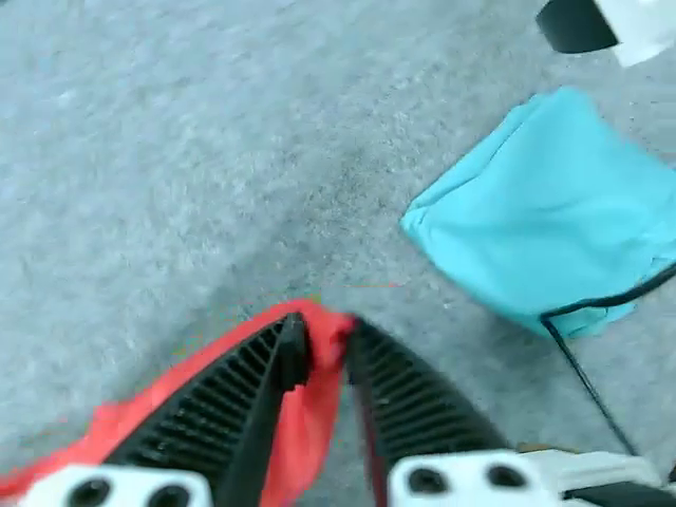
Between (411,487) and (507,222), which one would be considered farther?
(507,222)

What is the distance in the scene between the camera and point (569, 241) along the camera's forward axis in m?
0.32

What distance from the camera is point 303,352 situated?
124 mm

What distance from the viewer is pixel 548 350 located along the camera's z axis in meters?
0.32

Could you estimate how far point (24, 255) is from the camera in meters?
0.36

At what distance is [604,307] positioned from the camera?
1.021ft

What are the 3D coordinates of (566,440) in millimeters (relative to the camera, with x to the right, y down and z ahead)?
(151, 120, 300)

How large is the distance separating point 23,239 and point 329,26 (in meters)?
0.30

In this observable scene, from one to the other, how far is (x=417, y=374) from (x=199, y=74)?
0.38m

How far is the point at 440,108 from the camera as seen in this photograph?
0.39 m

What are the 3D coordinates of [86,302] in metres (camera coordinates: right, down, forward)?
(-0.169, 0.039, 0.343)

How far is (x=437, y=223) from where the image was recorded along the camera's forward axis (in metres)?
0.34

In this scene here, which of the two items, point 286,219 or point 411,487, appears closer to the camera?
point 411,487

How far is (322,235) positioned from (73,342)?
188mm

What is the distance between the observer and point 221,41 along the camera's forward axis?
0.43 m

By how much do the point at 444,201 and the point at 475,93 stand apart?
0.12 meters

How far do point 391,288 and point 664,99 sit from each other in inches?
10.81

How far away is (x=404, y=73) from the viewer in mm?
407

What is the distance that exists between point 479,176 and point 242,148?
0.18 metres

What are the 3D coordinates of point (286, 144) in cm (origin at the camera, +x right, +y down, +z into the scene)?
(-3.0, -8.3, 38.5)

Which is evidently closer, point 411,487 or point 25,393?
point 411,487
